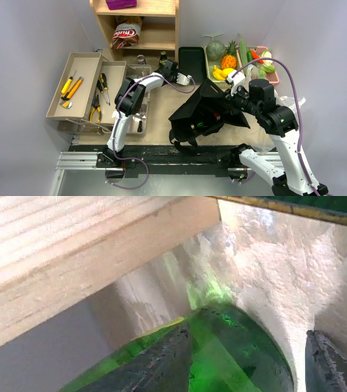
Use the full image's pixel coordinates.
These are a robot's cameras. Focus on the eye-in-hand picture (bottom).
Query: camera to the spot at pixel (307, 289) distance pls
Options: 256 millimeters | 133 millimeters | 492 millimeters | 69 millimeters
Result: 133 millimeters
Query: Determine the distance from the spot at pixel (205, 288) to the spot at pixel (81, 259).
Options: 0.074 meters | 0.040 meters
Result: 0.074 meters
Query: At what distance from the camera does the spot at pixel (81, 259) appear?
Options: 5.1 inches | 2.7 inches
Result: 5.1 inches
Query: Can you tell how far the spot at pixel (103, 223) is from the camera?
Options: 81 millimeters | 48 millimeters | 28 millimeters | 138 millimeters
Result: 138 millimeters
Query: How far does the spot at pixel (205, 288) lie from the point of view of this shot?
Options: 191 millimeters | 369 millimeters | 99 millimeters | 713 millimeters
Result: 191 millimeters
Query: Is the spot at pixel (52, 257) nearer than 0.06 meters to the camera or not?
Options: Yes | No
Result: No
